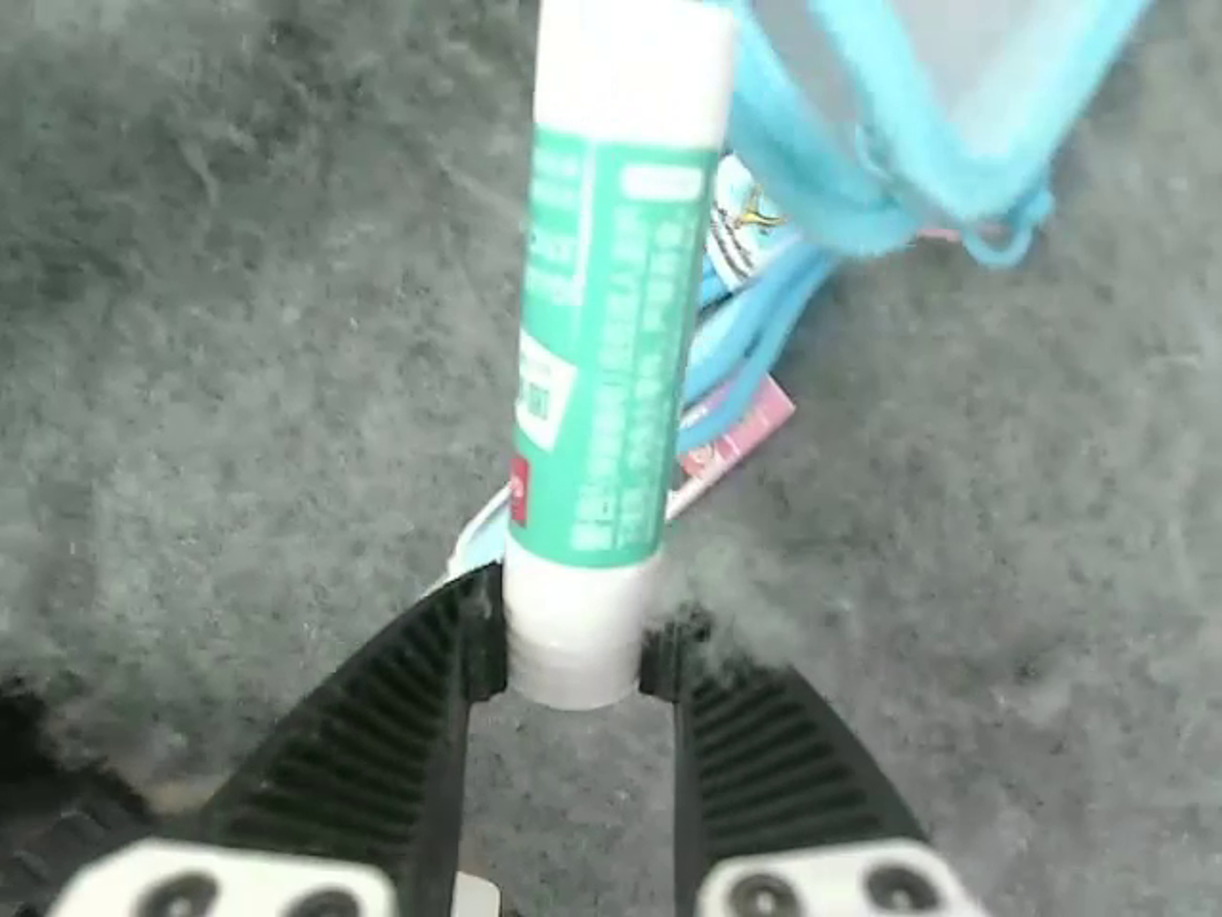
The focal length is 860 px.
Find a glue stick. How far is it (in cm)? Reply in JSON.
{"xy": [634, 75], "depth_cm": 8.5}
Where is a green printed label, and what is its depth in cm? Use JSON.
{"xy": [617, 209], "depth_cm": 9.1}
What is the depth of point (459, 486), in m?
0.219
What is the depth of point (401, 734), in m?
0.094
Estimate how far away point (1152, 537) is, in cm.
24.6
